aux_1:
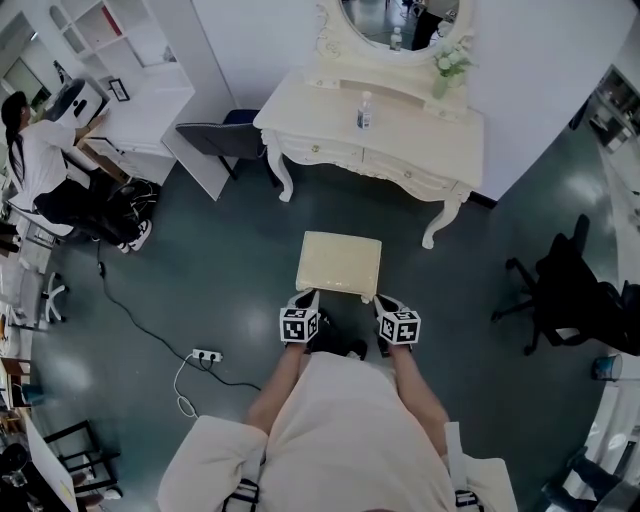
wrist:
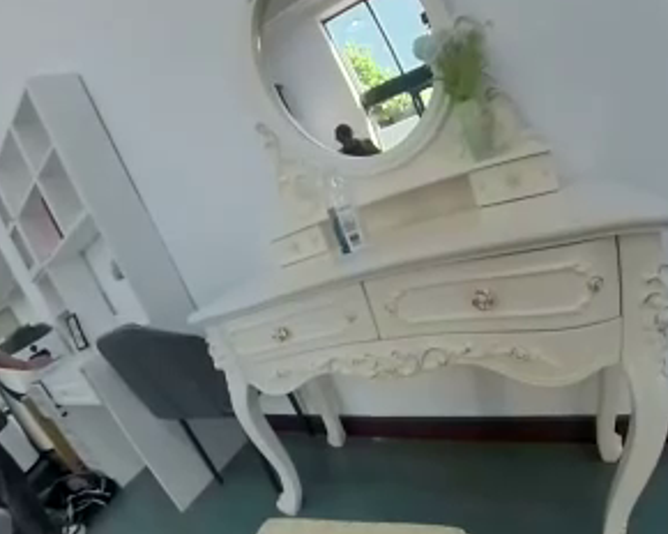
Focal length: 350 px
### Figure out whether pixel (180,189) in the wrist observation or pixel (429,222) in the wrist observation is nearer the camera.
pixel (429,222) in the wrist observation

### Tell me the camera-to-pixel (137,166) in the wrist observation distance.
about 1.317 m

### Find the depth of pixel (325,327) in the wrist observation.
about 0.697 m

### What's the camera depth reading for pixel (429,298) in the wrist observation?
about 0.591 m

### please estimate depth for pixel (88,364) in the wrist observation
about 0.961 m

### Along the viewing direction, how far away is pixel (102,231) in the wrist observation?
about 1.181 m

